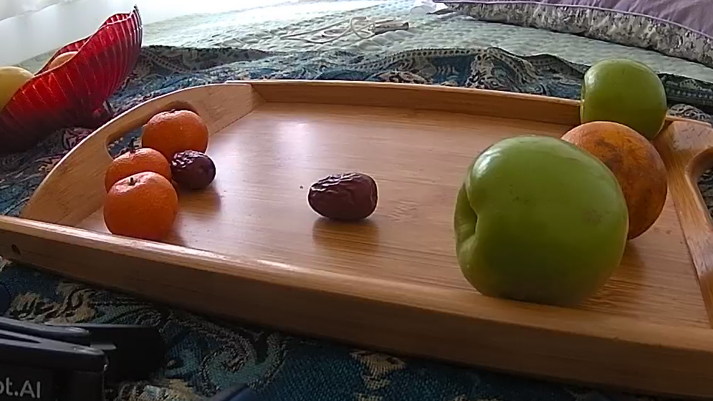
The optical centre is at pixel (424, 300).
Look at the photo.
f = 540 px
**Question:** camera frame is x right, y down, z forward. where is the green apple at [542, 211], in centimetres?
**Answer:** (3.3, -1.5, 14.8)

